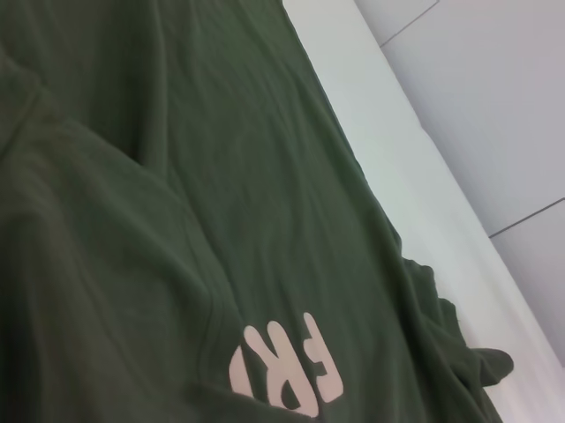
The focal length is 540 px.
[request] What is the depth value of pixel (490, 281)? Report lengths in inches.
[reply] Roughly 26.9 in
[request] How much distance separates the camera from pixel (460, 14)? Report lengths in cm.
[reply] Roughly 91.1 cm
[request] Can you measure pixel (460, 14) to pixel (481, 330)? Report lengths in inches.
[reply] Roughly 23.3 in
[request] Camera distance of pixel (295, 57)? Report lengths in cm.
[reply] Roughly 52.9 cm
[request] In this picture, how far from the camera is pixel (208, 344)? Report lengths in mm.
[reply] Roughly 215 mm
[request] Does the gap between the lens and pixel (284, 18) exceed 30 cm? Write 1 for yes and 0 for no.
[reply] 1
